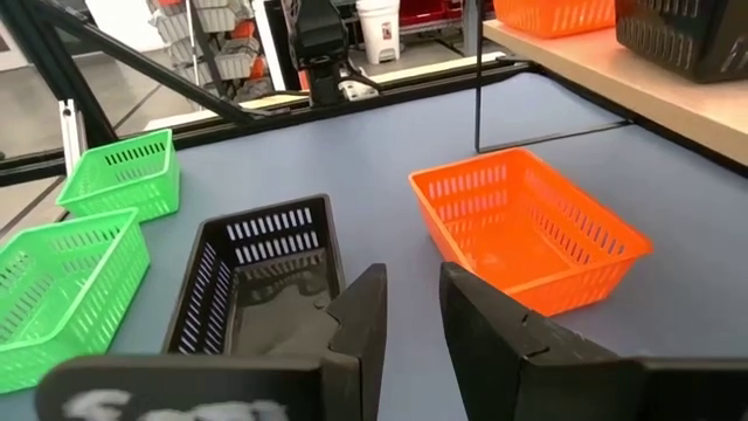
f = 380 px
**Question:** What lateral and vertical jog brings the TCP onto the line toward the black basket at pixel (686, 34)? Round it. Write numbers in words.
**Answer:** Right: thirteen centimetres and up: seven centimetres.

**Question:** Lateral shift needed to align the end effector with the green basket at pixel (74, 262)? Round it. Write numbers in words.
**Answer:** Left: twenty-nine centimetres.

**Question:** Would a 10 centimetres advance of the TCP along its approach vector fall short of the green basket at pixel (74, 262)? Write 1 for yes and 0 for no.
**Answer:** 1

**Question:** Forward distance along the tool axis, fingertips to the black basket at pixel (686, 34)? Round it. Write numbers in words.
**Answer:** Nine centimetres.

